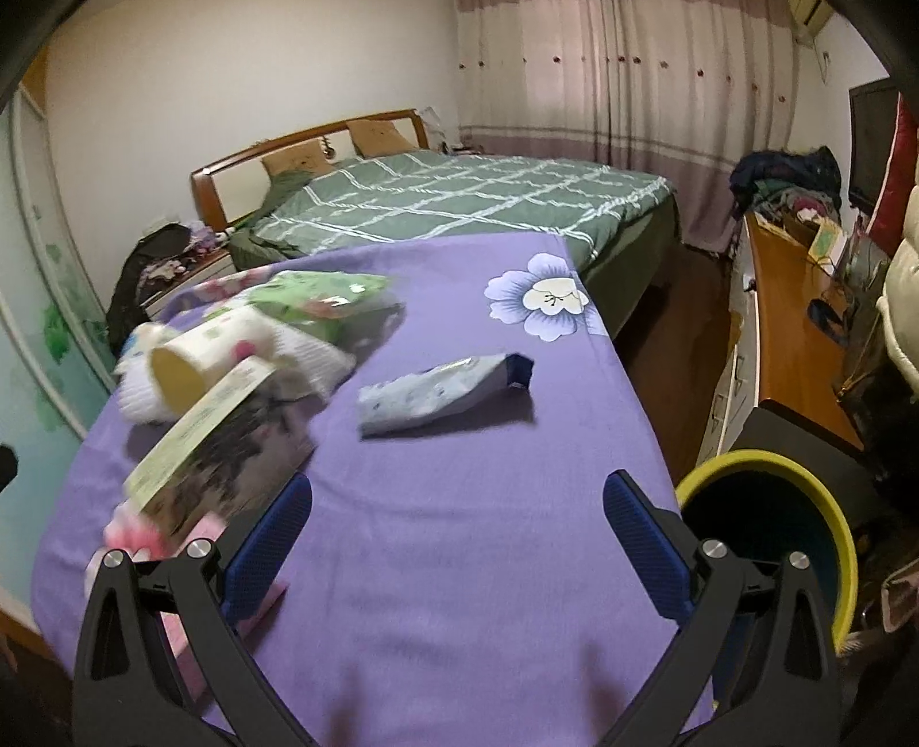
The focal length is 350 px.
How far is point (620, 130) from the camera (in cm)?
201.3
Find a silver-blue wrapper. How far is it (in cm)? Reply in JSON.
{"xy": [435, 391], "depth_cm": 23.1}
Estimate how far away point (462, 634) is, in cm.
13.4
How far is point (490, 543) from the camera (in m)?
0.17
